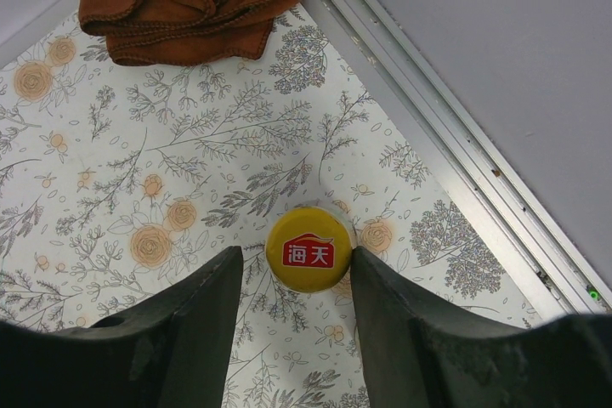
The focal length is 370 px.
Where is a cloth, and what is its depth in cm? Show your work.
Position in the image: (159, 31)
Opposite edges: (86, 32), (269, 32)
Span in the image = 269 - 86 = 183 px
Actual span ≈ 15.6 cm
Distance from the camera = focal length × actual span / span in the image = 370 × 15.6 / 183 = 31.5 cm
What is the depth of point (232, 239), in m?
0.332
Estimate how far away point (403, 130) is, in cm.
32.8
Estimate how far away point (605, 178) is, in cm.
28.5
